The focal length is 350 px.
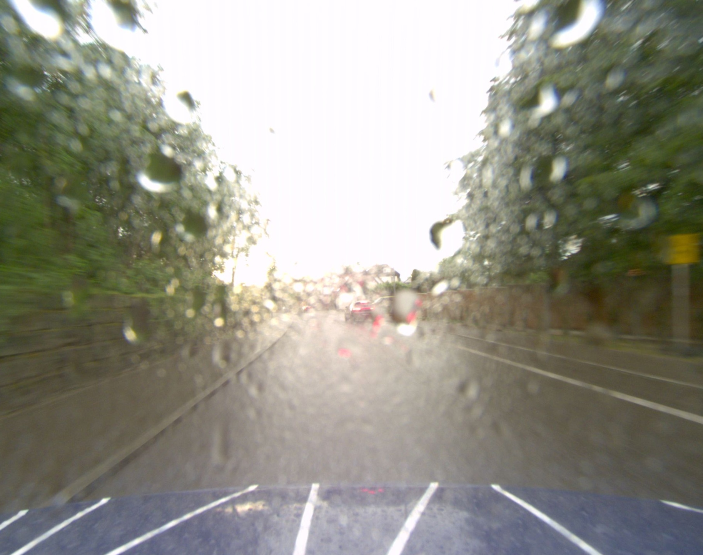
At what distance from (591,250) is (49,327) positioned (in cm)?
1453

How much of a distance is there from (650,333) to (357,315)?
53.4 feet

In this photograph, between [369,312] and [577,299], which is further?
[369,312]

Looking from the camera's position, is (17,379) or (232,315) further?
(232,315)

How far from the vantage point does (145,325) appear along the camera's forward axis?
28.8ft

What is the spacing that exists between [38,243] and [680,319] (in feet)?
51.7

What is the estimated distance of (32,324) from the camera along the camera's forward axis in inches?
205

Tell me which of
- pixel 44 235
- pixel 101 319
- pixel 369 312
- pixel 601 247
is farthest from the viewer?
pixel 369 312

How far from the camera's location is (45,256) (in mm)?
6670

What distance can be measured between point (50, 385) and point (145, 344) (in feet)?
10.4

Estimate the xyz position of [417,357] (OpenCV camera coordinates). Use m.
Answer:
(1.83, 2.33, 10.15)

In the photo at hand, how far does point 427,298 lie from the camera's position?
2591 cm

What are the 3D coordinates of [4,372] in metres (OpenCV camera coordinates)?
(-5.00, 1.35, 4.45)

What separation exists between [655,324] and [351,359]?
883 cm

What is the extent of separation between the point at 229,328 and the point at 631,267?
14.4 metres

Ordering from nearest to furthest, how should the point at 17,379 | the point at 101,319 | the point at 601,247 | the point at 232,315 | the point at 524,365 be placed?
the point at 17,379 < the point at 101,319 < the point at 601,247 < the point at 524,365 < the point at 232,315

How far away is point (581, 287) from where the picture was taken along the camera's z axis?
12.5m

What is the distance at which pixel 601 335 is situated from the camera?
12058 millimetres

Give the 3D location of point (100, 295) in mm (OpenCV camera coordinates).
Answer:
(-5803, 410, 7511)

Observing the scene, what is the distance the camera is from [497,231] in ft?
45.5

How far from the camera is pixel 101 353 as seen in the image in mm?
6630

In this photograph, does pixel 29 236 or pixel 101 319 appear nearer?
pixel 29 236

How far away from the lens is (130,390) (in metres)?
6.11
